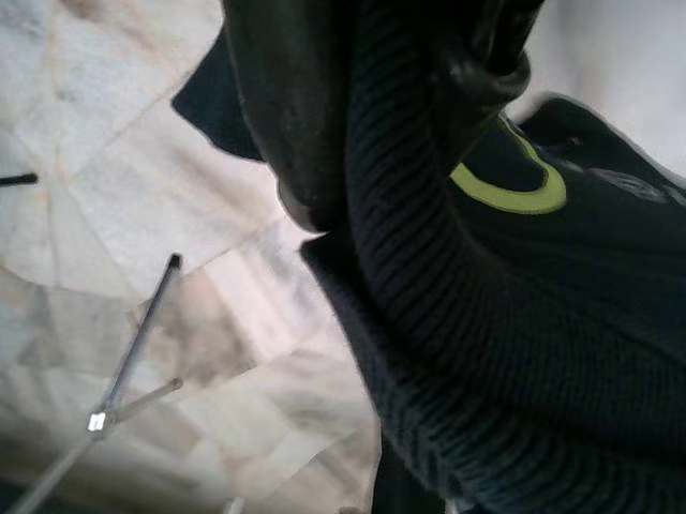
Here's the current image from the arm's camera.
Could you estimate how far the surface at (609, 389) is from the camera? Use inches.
2.8
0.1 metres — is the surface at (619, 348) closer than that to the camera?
yes
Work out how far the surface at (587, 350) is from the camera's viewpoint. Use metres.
0.073
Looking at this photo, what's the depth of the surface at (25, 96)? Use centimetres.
88.0
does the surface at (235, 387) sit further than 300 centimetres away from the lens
no
